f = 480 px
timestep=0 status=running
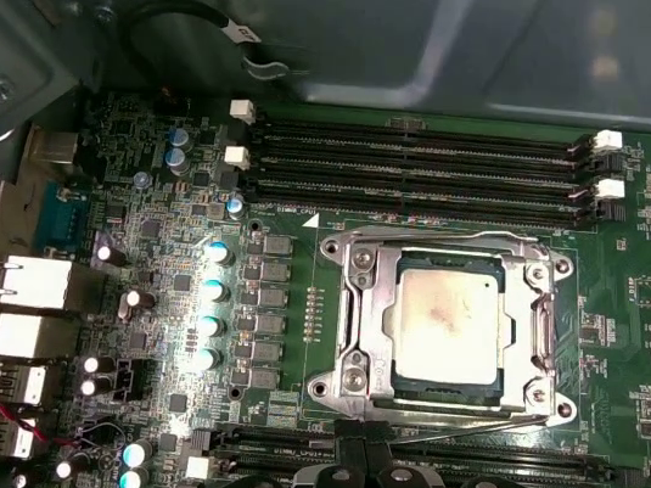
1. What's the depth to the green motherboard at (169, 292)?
Roughly 19.3 centimeters
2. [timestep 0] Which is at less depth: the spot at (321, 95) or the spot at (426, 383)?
The spot at (426, 383)
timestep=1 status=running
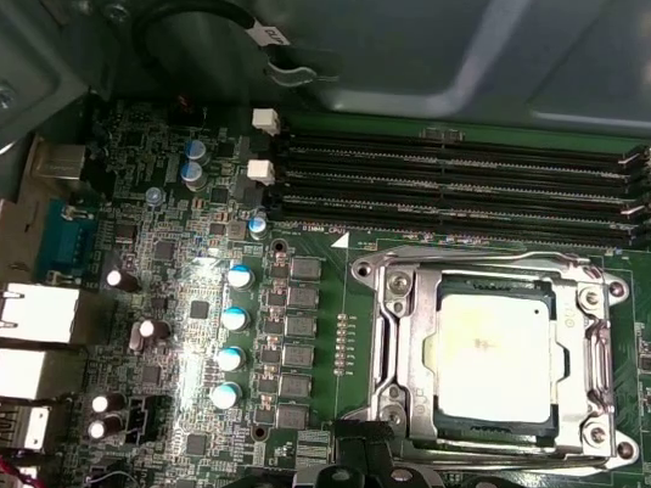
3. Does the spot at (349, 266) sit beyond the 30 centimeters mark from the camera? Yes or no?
No
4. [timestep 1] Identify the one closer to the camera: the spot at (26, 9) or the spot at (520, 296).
The spot at (26, 9)
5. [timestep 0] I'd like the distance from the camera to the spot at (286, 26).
Roughly 16.8 centimeters
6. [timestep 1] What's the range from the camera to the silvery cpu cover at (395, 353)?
Roughly 16.8 centimeters
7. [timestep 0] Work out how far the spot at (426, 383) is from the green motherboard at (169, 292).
Roughly 10.6 centimeters
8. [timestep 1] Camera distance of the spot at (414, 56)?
Roughly 16.2 centimeters
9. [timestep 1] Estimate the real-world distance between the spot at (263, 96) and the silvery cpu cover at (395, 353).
Roughly 11.0 centimeters
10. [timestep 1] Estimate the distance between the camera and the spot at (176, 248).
Roughly 18.1 centimeters
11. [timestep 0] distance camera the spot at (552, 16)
Roughly 14.6 centimeters
